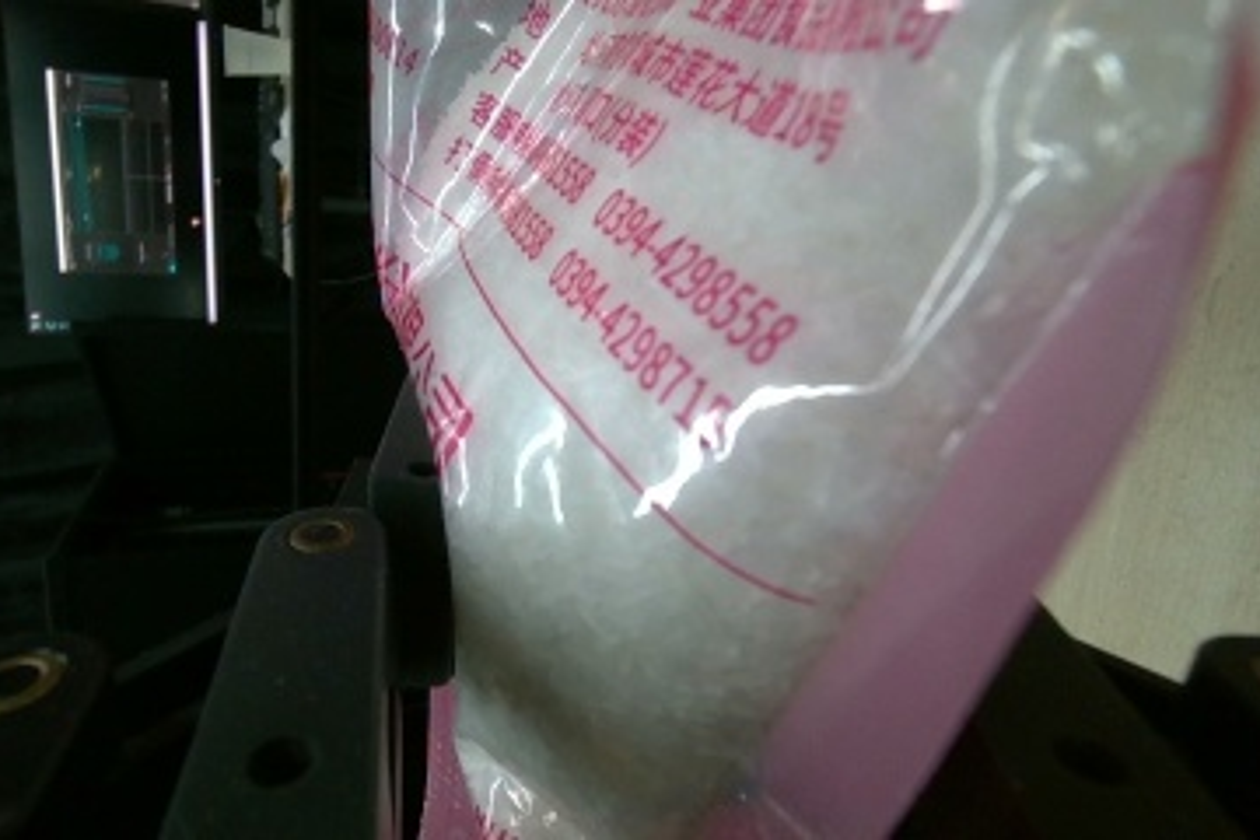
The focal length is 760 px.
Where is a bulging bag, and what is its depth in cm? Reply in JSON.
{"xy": [789, 236], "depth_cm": 6.5}
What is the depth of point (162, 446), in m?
2.491
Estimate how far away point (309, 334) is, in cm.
151.5
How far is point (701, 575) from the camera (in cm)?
6.6
